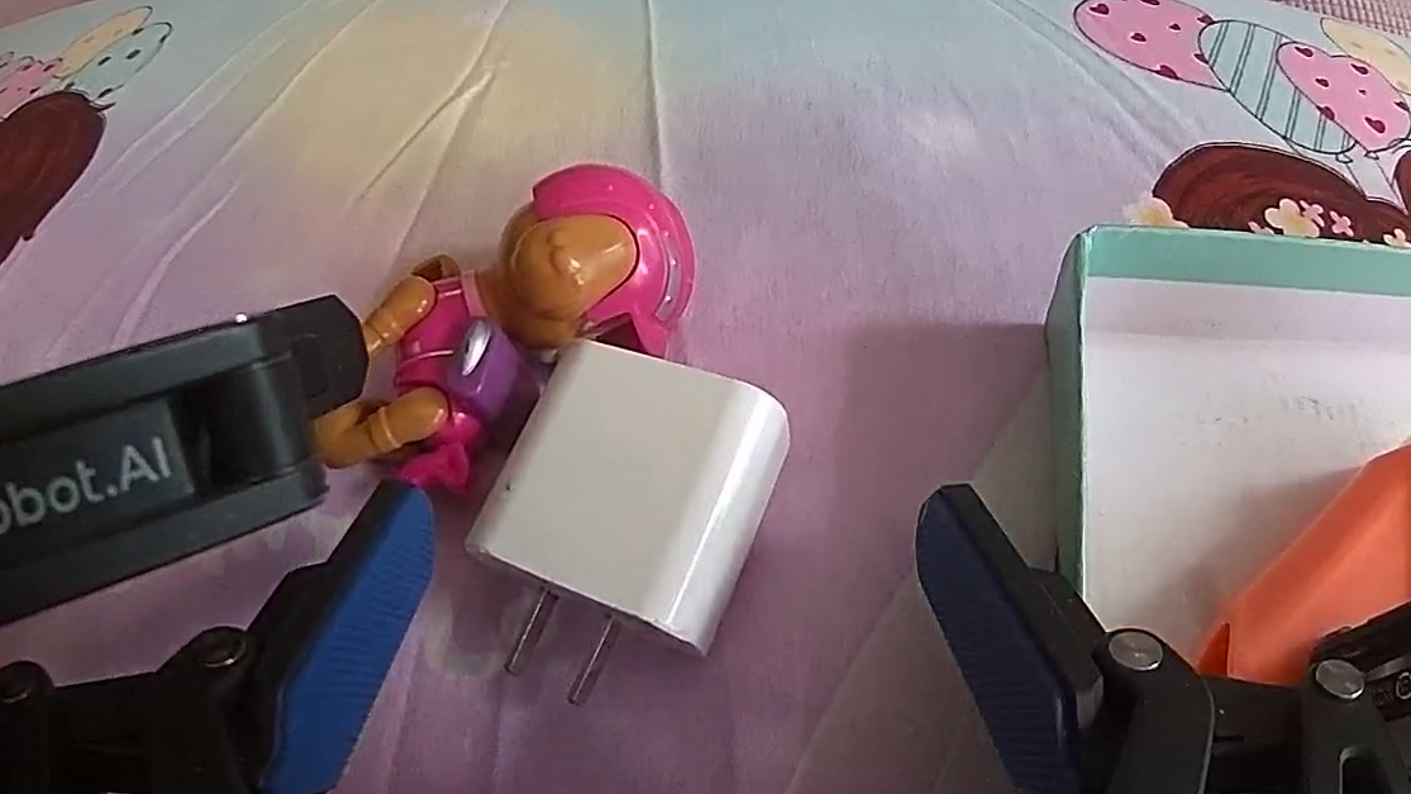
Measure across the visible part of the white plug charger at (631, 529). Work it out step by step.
Actual size ≈ 4.2 cm
Opposite edges: (499, 475), (737, 574)
Size in the image = sqrt((737 - 499)^2 + (574 - 475)^2) = 258 px
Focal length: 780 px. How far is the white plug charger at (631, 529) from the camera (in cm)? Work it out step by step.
Distance from the camera = focal length * actual size / size in the image = 780 * 4.2 / 258 = 12.7 cm
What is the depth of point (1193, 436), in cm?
13.1
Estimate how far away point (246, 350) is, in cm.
6.4
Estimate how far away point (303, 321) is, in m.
0.118
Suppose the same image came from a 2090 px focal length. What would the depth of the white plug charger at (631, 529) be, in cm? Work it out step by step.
Distance from the camera = focal length * actual size / size in the image = 2090 * 4.2 / 258 = 34.0 cm
